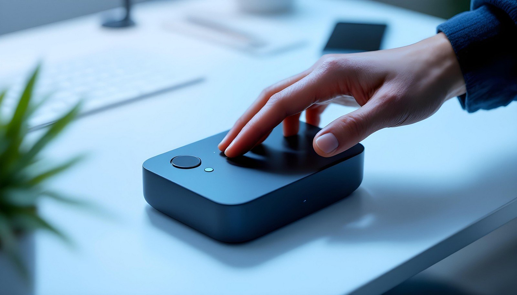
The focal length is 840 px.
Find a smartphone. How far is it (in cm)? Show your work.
Location: (355, 37)
Edge pixels: (325, 45), (384, 32)
Span in pixels = sqrt((384 - 325)^2 + (45 - 32)^2) = 60 px
Actual span: about 6.7 cm
Depth = focal length * actual span / span in pixels = 840 * 6.7 / 60 = 93.8 cm
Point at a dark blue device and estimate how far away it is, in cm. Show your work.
Location: (249, 184)
Edge pixels: (144, 195), (361, 173)
Span in pixels = sqrt((361 - 144)^2 + (195 - 173)^2) = 218 px
Actual span: about 15.4 cm
Depth = focal length * actual span / span in pixels = 840 * 15.4 / 218 = 59.3 cm
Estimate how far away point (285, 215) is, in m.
0.587
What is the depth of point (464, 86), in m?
0.701
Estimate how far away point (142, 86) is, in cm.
80.6
